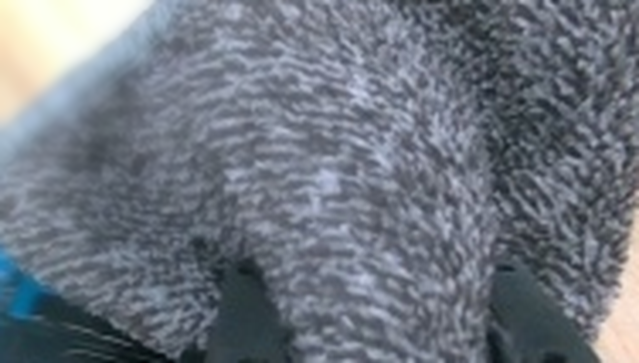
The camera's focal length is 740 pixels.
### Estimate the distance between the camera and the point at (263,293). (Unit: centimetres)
8.3 cm

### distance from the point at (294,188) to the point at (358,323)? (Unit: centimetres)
1.7 cm

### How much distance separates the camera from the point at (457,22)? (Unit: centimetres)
9.3 cm

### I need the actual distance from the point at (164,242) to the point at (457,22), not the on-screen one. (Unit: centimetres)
4.5 cm

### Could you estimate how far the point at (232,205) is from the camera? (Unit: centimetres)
8.6 cm

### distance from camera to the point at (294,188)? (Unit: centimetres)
8.2 cm

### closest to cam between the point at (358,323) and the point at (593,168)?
the point at (358,323)

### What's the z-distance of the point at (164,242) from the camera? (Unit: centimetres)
9.2 cm

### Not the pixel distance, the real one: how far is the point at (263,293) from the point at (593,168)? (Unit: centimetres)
4.5 cm

